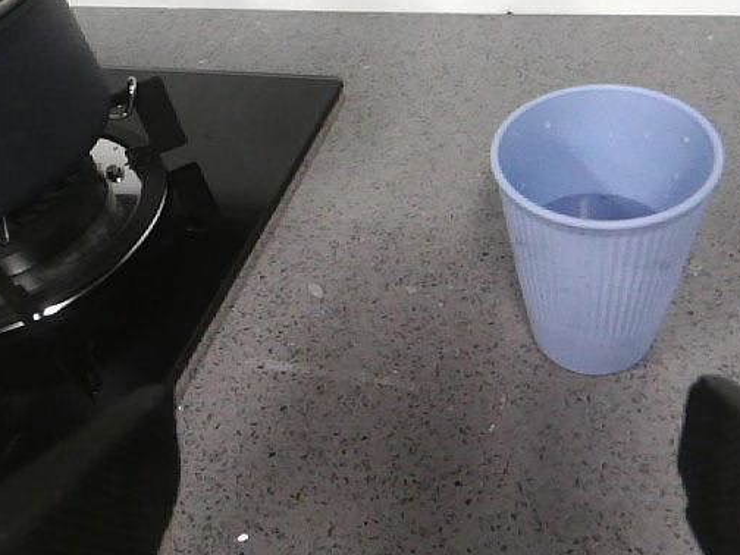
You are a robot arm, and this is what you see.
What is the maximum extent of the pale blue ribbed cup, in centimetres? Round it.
11
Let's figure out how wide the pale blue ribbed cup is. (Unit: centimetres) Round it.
7
